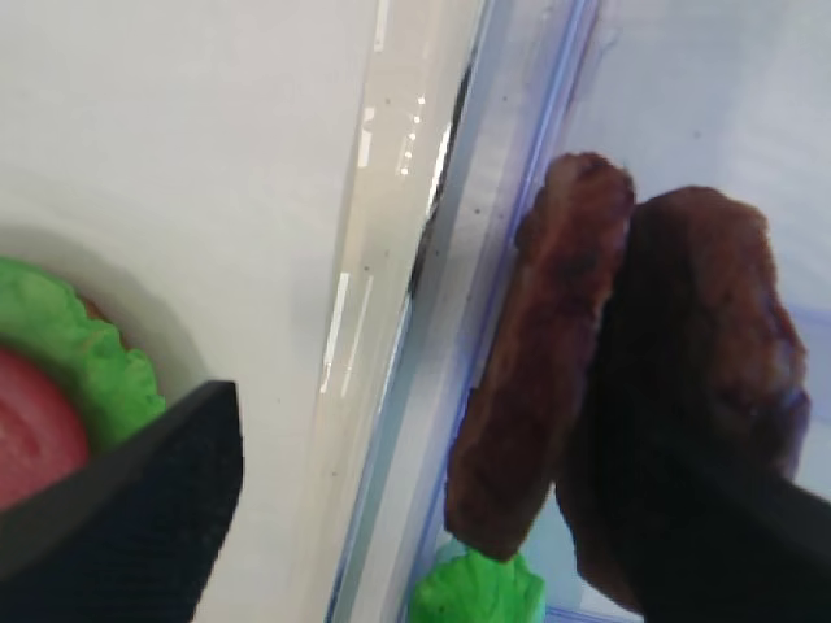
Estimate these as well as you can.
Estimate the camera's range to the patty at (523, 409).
10.3cm or so.
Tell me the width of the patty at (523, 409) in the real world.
Around 1.7cm, I'd say.
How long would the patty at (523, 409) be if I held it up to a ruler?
close to 7.6cm
